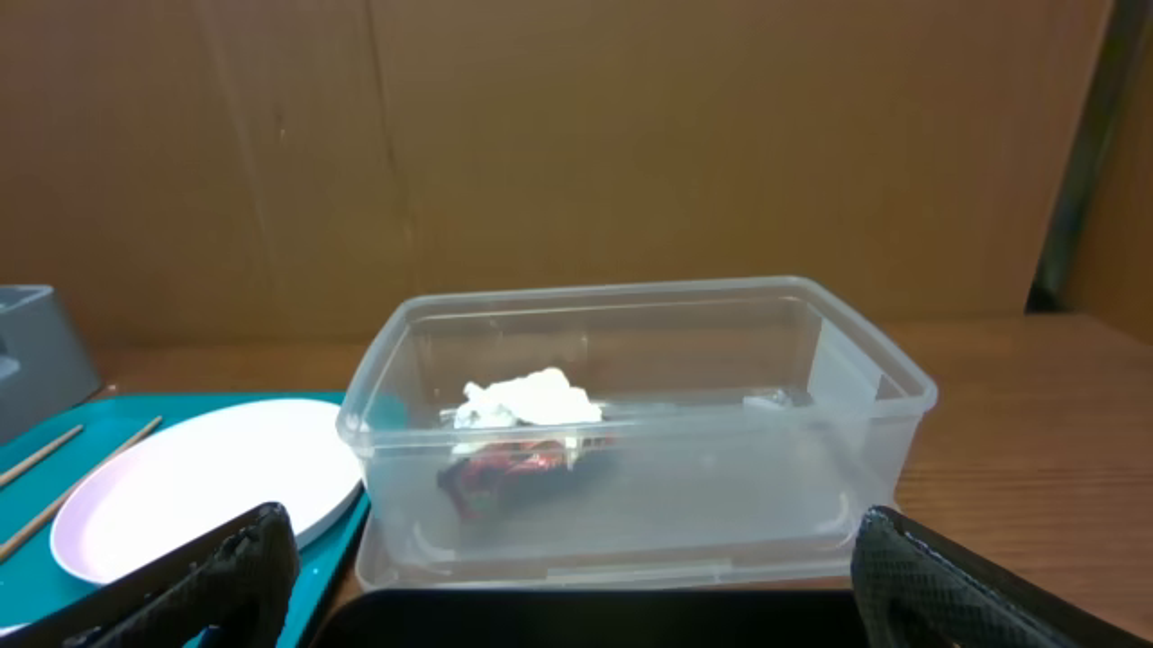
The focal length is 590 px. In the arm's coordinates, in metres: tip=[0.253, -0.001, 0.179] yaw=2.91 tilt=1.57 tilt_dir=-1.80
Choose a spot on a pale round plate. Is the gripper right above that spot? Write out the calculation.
Pale round plate: at (258, 452)
Going straight down, the gripper lands: below the image
Gap right in the image ≈ -0.244 m
Gap up in the image ≈ 0.280 m
Image right, in the arm's axes = (cos(yaw), sin(yaw)) = (cos(2.91), sin(2.91)) = (-0.973, 0.230)
Image up, in the arm's axes = (-sin(yaw), cos(yaw)) = (-0.230, -0.973)
Move = gap right × image right + gap up × image up = -0.244 × (-0.973, 0.230) + 0.280 × (-0.230, -0.973) = (0.173, -0.329) m
New position = tip + move = (0.253, -0.001) + (0.173, -0.329) = (0.426, -0.330) m
Distance to move = √(0.173² + (-0.329)²) = 0.372 m
Lined up (within 0.02 m)? 0.372 ≥ 0.02, so no
